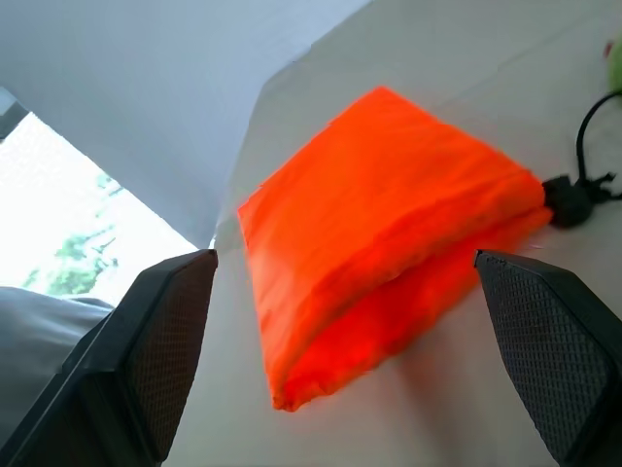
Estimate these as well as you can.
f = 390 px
**Please give distance of the point at <155, 372> from the point at <544, 180>. Report lengths in cm. A rough figure will do. Just the number.**
18

**please estimate depth for the point at <509, 64>
Report lengths in cm. A rough figure will do. Just the number.**
25

**Which is closest to the camera between the point at <389, 188> and the point at <155, 372>?**
point at <155, 372>

**Depth reading at the point at <493, 186>? Report lengths in cm. A rough figure will do. Just the number.**
15

